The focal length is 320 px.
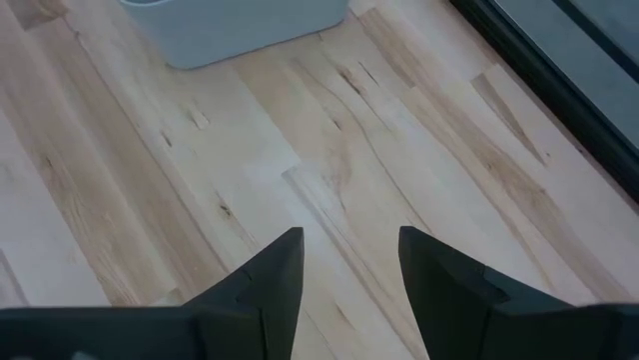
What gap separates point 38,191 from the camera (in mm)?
246

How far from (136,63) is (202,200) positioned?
139 millimetres

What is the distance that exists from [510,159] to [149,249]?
0.312m

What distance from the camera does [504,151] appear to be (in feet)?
0.960

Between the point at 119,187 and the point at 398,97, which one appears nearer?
the point at 119,187

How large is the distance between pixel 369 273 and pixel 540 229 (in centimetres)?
15.4

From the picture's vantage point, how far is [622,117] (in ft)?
0.956

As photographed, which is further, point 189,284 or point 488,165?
point 488,165

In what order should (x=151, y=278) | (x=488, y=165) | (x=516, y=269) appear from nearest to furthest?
(x=151, y=278)
(x=516, y=269)
(x=488, y=165)

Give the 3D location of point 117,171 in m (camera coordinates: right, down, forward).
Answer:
(-0.162, -0.008, 0.256)

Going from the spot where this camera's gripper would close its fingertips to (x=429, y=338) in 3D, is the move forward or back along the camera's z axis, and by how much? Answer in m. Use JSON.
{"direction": "back", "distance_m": 0.025}

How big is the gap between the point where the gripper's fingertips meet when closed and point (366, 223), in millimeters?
157

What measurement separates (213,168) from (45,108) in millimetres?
147

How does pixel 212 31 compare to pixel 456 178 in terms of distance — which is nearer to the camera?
pixel 212 31

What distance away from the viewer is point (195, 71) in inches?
11.26

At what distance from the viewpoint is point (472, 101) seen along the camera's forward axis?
11.96 inches

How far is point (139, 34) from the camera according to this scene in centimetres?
29.1

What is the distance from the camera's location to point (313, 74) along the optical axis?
29.6 centimetres

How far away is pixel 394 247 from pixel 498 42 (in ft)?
0.755

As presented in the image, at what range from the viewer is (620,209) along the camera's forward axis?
0.940ft

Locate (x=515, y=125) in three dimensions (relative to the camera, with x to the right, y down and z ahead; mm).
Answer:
(181, -52, 301)

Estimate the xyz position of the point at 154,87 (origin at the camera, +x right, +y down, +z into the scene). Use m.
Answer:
(-0.144, -0.081, 0.278)

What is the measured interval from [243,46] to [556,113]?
298 mm

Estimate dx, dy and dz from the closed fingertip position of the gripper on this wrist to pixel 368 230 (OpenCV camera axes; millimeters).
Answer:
(28, 21, 152)

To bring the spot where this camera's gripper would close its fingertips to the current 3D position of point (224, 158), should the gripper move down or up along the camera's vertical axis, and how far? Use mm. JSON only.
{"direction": "up", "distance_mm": 37}

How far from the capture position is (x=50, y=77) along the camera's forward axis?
0.272 meters

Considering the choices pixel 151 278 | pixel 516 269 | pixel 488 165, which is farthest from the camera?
pixel 488 165
